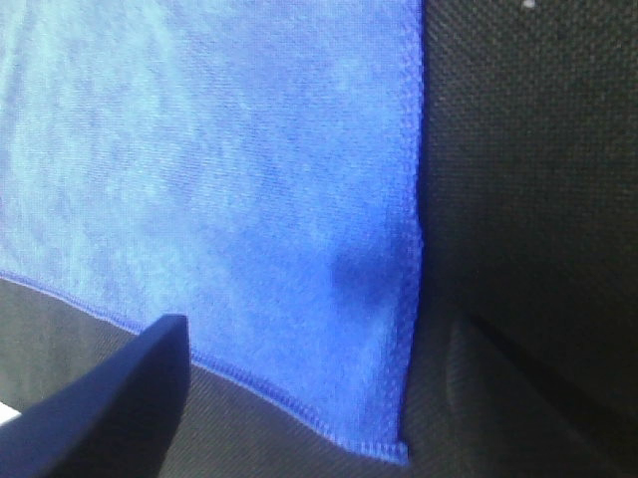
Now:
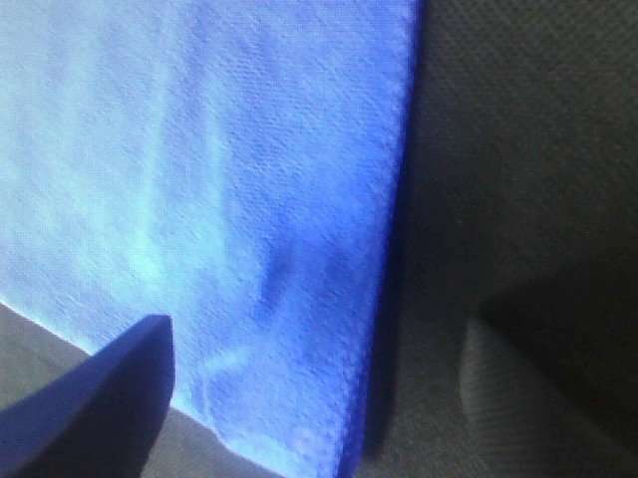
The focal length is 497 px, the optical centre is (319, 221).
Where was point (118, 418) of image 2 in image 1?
on the gripper
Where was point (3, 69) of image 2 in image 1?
out of view
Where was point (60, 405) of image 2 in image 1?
on the gripper
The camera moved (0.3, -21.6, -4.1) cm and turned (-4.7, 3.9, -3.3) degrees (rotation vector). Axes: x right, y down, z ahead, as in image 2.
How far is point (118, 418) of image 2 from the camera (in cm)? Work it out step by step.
Match in image 1: it moves with the camera, so can't triangulate
Estimated depth ~ 8.9 cm
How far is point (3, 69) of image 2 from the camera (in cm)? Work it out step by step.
Match in image 1: out of view, so can't triangulate
Estimated depth ~ 21.0 cm
